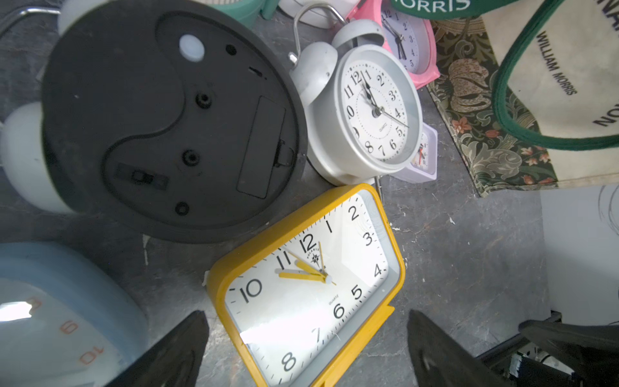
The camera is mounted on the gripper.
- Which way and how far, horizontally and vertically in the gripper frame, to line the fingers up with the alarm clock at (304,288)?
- 0.2cm left, 4.0cm down
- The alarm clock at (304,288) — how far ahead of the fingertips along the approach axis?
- About 5.1cm
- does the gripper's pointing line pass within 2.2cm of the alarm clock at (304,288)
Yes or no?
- No
